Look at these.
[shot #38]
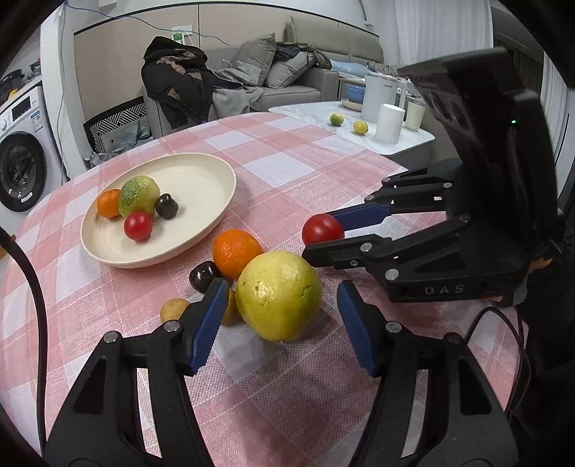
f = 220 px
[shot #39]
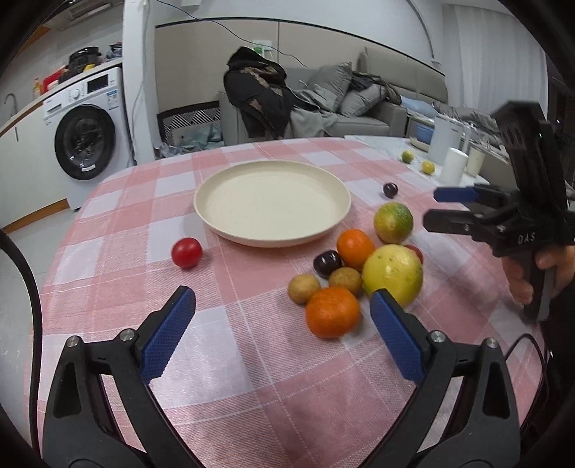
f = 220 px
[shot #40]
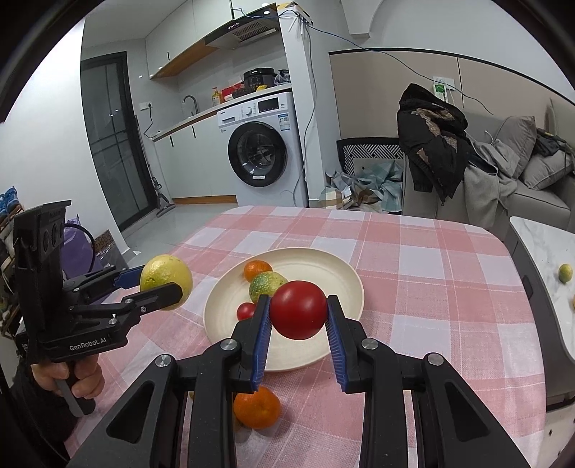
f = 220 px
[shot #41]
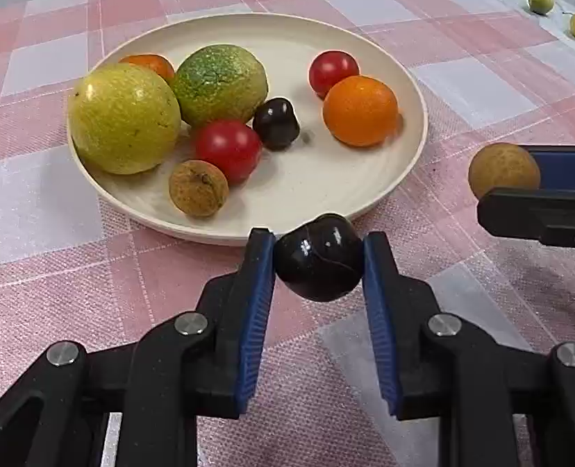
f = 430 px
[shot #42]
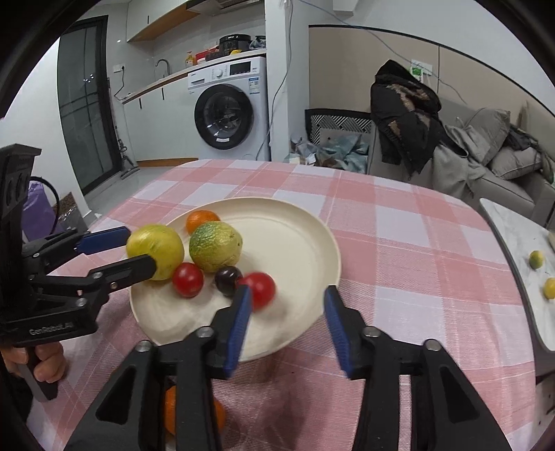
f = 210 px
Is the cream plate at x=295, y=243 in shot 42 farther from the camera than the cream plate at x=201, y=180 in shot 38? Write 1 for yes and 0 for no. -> 0
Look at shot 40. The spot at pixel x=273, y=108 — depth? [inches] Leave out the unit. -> 53.9
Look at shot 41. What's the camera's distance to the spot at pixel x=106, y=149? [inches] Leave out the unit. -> 8.3
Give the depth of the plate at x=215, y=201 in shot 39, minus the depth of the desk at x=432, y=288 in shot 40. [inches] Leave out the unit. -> 2.9
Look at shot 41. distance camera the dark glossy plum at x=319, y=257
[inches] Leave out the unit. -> 4.8
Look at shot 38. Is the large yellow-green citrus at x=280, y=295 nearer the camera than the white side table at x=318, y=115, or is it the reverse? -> large yellow-green citrus
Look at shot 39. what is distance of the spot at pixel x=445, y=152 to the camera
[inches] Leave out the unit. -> 34.7
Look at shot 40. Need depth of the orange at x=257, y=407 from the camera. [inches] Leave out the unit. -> 5.9
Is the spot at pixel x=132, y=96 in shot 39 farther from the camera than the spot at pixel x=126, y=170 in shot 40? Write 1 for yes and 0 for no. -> 0
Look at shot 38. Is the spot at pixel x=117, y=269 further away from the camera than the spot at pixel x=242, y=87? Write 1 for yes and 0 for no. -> 0
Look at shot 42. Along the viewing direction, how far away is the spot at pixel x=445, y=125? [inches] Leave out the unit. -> 40.9
